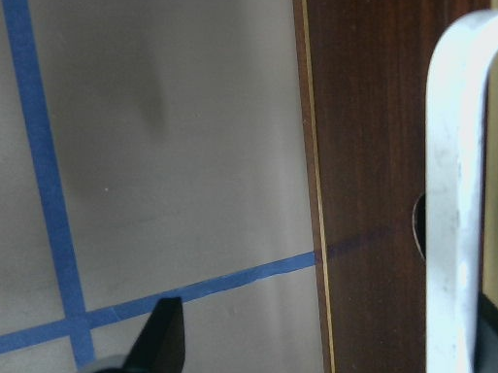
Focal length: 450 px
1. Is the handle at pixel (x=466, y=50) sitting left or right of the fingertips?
right
